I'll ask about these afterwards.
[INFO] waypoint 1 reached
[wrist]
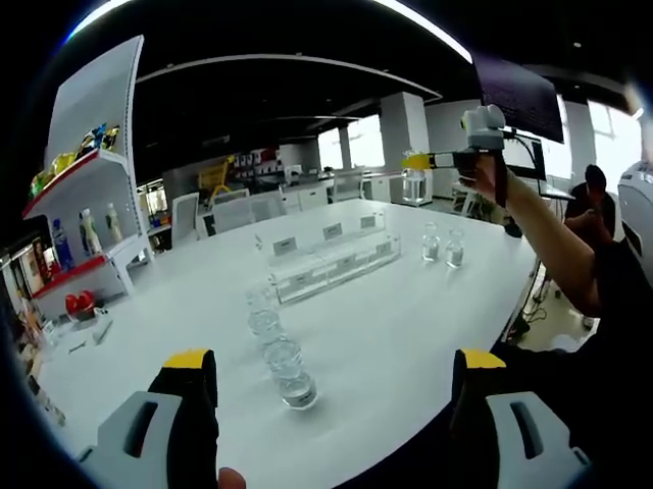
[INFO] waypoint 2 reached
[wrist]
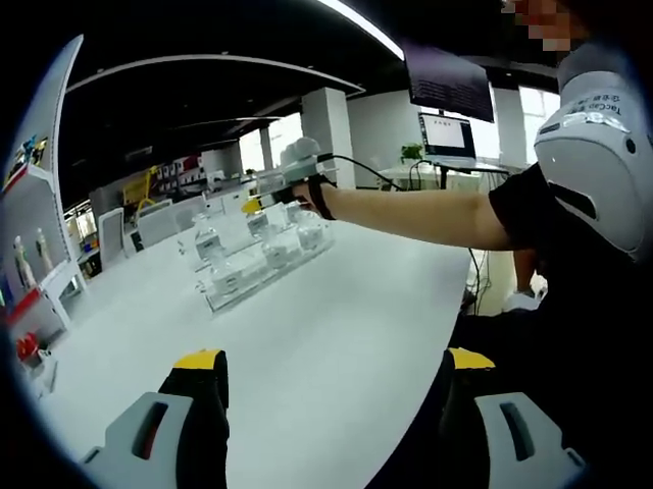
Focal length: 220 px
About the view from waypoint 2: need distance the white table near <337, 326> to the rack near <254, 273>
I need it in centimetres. Straight line: 19.7 cm.
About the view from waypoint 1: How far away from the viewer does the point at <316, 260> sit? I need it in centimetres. About 47.1 cm.
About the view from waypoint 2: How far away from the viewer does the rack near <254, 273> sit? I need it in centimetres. It's 39.0 cm away.
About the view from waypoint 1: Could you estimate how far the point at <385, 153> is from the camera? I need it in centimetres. About 453.5 cm.
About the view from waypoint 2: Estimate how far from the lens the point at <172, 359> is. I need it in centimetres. It's roughly 22.4 cm from the lens.
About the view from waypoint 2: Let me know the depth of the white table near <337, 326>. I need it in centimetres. Approximately 28.5 cm.
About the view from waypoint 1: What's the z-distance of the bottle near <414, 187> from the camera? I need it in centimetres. 35.1 cm.
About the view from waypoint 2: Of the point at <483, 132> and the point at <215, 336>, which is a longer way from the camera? That would be the point at <483, 132>.
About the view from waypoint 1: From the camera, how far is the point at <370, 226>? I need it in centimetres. About 55.7 cm.
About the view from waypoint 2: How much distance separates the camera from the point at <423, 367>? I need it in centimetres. Roughly 20.1 cm from the viewpoint.
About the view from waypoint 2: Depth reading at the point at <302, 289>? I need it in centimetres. About 38.0 cm.
